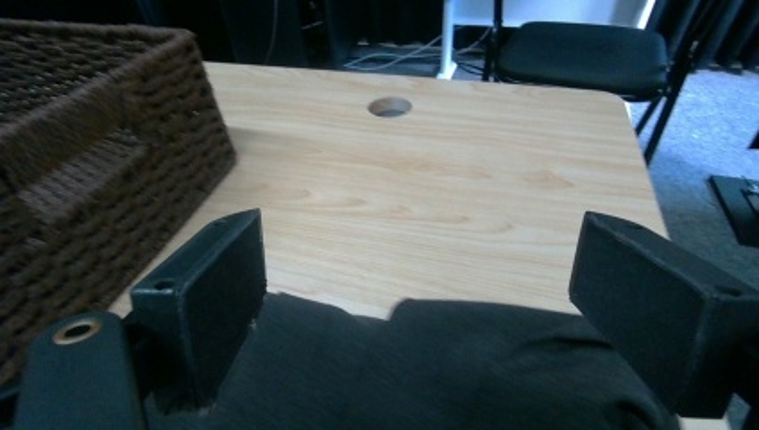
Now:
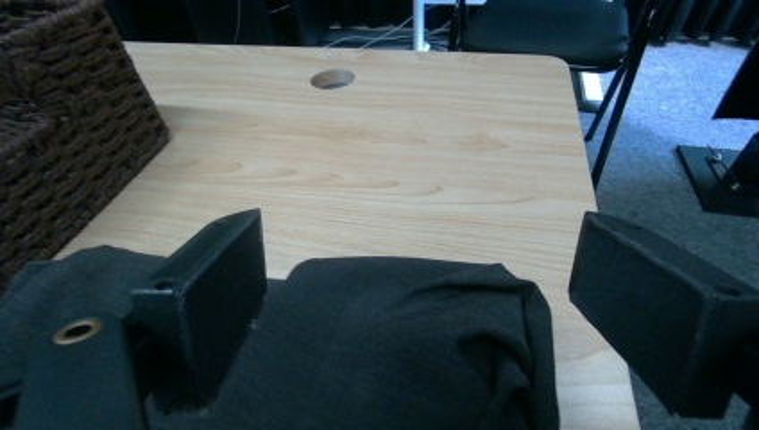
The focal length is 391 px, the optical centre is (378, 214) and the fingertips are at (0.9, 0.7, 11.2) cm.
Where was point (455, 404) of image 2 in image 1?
out of view
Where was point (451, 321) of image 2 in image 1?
[584, 383]
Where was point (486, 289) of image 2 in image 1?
[596, 344]
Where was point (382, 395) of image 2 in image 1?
out of view
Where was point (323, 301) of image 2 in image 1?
[424, 344]
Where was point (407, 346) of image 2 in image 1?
[541, 406]
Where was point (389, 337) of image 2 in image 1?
[514, 393]
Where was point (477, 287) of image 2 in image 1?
[587, 342]
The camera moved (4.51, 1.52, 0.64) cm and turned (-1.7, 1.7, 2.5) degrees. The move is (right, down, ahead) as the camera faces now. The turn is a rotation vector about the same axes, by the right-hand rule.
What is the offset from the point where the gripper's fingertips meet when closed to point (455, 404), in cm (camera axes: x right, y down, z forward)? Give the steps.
Same point in image 1: out of view, so can't triangulate
Depth ≈ 13.3 cm
Right of the camera = (x − centre x) × depth / focal length = (455 − 378) × 13.3 / 391 = 2.6 cm
Down from the camera = (y − centre y) × depth / focal length = (404 − 214) × 13.3 / 391 = 6.5 cm
Offset = (right, down, depth) − fingertips = (2.6, 6.5, 13.3) − (0.9, 0.7, 11.2) = (1.7, 5.8, 2.1) cm
Between the fingers? no
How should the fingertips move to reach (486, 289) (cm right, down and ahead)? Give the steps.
Same point in image 1: (596, 344)
Lens distortion: small
Corrected for the turn = (596, 344) rotated by (1.7, -1.7, -2.5) degrees = (584, 320)
Shift in x = 584 − 486 = 98 px
Pixels from centre = 584 − 378 = 206 px
Depth = (focal length × move right − pixels from centre × move ahead) / shift = (391 × 4.51 − 206 × 0.64) / 98 = (1763.41 − 131.84) / 98 = 1631.57 / 98 = 16.6 cm
Right of the camera = (x − centre x) × depth / focal length = (486 − 378) × 16.6 / 391 = 4.6 cm
Down from the camera = (y − centre y) × depth / focal length = (289 − 214) × 16.6 / 391 = 3.2 cm
Offset = (right, down, depth) − fingertips = (4.6, 3.2, 16.6) − (0.9, 0.7, 11.2) = (3.7, 2.5, 5.4) cm
Between the fingers? no
